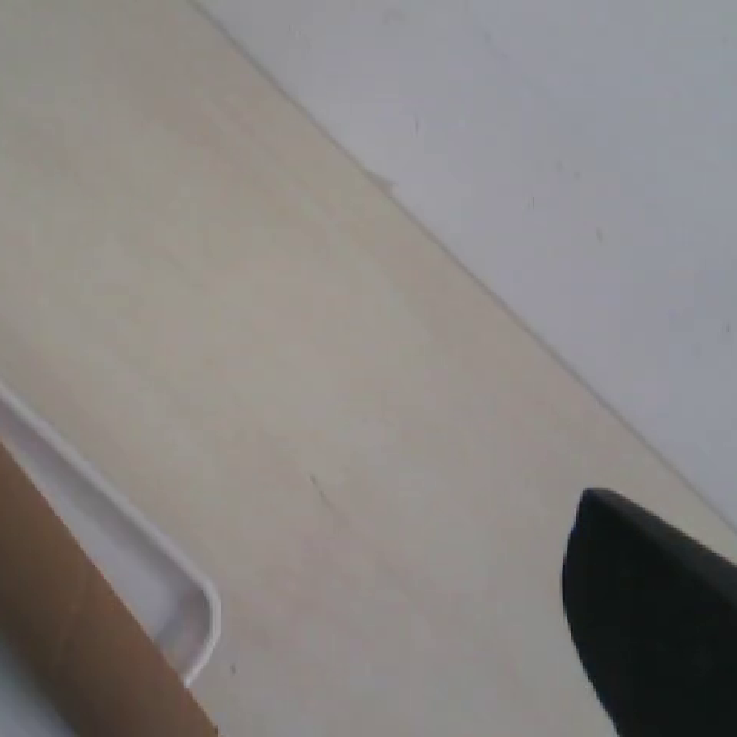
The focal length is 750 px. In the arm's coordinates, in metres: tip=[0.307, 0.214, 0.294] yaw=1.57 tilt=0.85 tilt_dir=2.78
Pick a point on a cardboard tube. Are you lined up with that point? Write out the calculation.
Cardboard tube: at (36, 582)
Going straight down, the gripper lands at: (38, 626)
Offset right in the image ≈ -0.004 m
Offset up in the image ≈ 0.017 m
Image right, in the arm's axes = (cos(yaw), sin(yaw)) = (cos(1.57), sin(1.57)) = (0.001, 1.000)
Image up, in the arm's axes = (-sin(yaw), cos(yaw)) = (-1.000, 0.001)
Move = offset right × image right + offset up × image up = -0.004 × (0.001, 1.000) + 0.017 × (-1.000, 0.001) = (-0.017, -0.004) m
Goal = tip + move = (0.307, 0.214) + (-0.017, -0.004) = (0.290, 0.210) m
Length of the move = √((-0.017)² + (-0.004)²) = 0.017 m
Lined up (within 0.02 m)? 0.017 < 0.02, so yes
